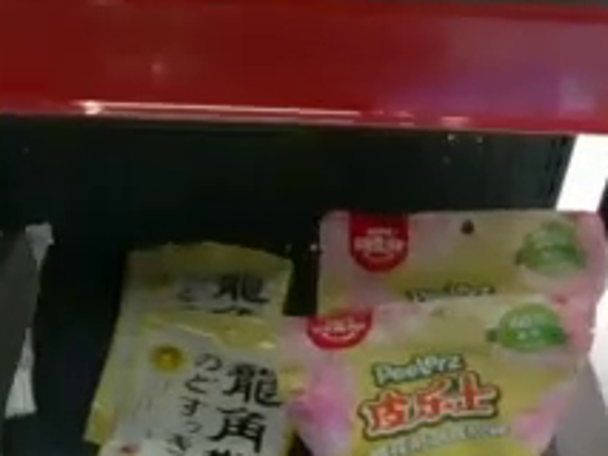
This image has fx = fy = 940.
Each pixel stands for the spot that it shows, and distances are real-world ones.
Prompt: Let me check the distance from the spot at pixel (301, 292) to the spot at pixel (401, 38). Use a full sentence.
Response: The vector from the spot at pixel (301, 292) to the spot at pixel (401, 38) has a length of 46.4 centimeters.

Prompt: depth of the spot at pixel (378, 317)
Use a full sentence.
Response: From the lens, the spot at pixel (378, 317) is about 47.9 centimeters away.

Prompt: the spot at pixel (135, 24) or the spot at pixel (67, 215) nearer to camera
Use a full sentence.
Response: In this photo, of the spot at pixel (135, 24) and the spot at pixel (67, 215), the one closer to the camera is the spot at pixel (135, 24).

Prompt: how much further is the spot at pixel (543, 320) than the spot at pixel (401, 38) from the cam
Use a full sentence.
Response: The depth offset of the spot at pixel (543, 320) relative to the spot at pixel (401, 38) is 20.5 centimeters.

Prompt: How far does the spot at pixel (301, 292) lie from the point of view of this shot? Use a full sentence.
Response: The camera is separated from the spot at pixel (301, 292) by 72.8 centimeters.

Prompt: Determine the distance from the spot at pixel (67, 215) to the spot at pixel (543, 320). Use a full sentence.
Response: The distance of the spot at pixel (67, 215) from the spot at pixel (543, 320) is about 41.9 centimeters.

